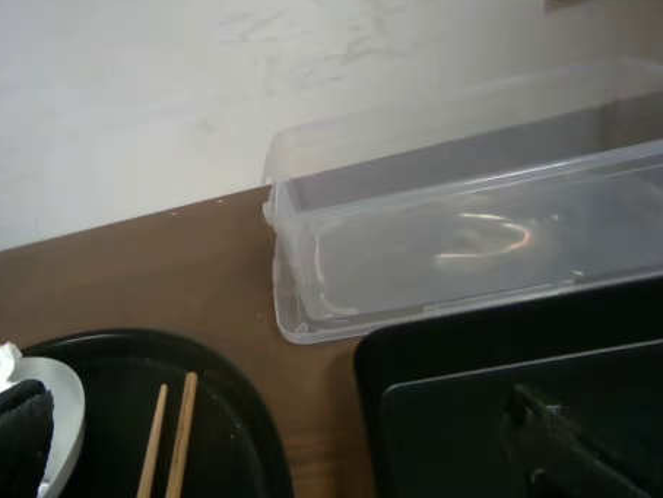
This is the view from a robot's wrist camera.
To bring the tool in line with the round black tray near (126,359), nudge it left.
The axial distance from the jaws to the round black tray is two hundred thirty-two millimetres.
